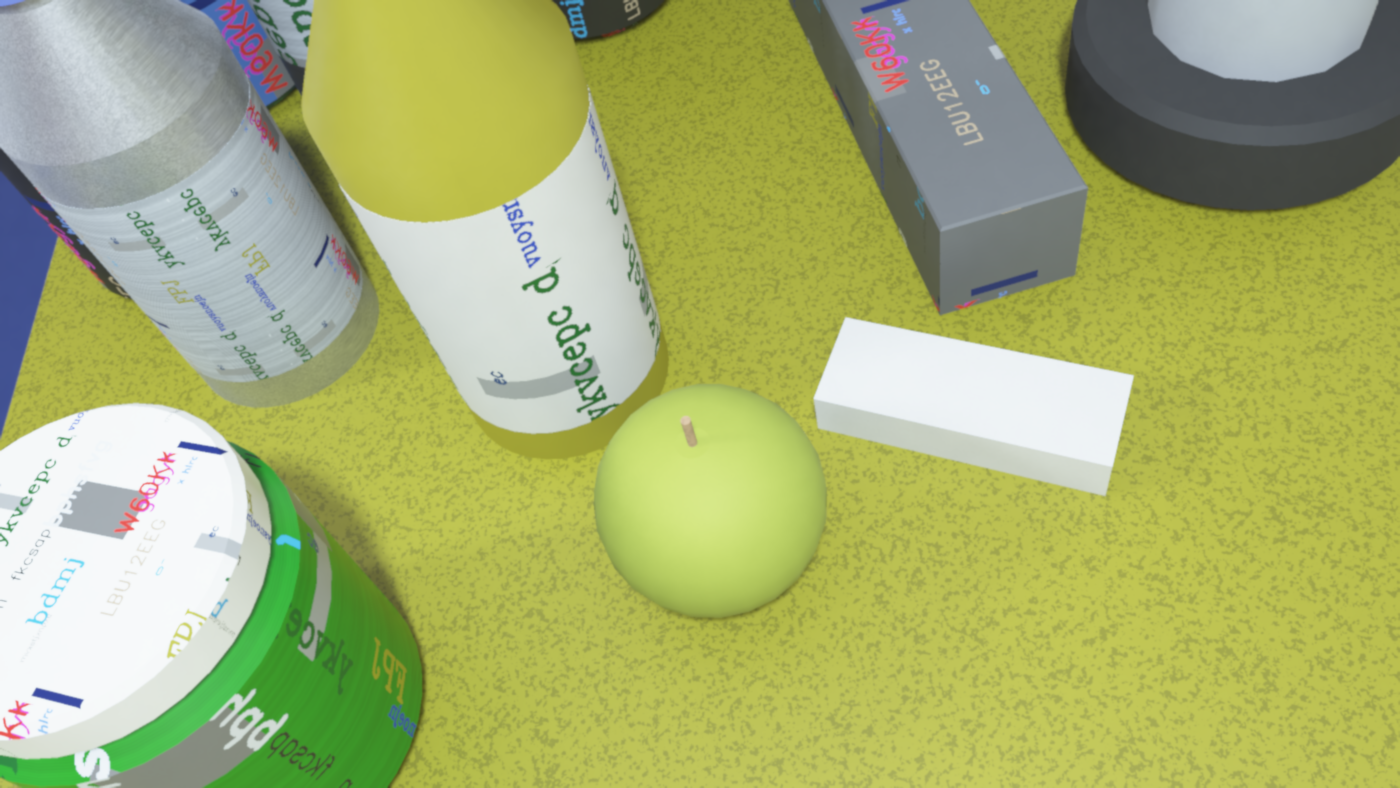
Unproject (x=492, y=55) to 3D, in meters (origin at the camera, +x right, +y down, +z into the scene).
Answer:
(-0.045, -0.073, 0.257)

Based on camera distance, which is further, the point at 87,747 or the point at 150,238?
the point at 150,238

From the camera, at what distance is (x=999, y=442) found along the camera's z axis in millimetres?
323

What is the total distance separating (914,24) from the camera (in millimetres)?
387

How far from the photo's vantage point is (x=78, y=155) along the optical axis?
300 millimetres

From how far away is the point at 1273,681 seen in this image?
29.0 cm

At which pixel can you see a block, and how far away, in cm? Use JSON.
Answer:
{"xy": [974, 404], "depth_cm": 33.0}

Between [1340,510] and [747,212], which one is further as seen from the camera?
[747,212]

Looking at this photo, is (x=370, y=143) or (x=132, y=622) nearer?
(x=132, y=622)

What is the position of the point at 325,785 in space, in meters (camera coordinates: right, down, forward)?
(-0.089, 0.093, 0.282)

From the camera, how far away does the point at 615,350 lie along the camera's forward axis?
33.5cm

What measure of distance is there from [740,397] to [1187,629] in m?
0.128

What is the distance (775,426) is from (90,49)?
194 millimetres

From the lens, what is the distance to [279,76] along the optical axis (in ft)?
1.545

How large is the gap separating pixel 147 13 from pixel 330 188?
0.146 metres

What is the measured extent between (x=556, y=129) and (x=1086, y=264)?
184mm

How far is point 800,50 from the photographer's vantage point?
1.475 feet

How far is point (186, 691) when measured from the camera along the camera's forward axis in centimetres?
23.5
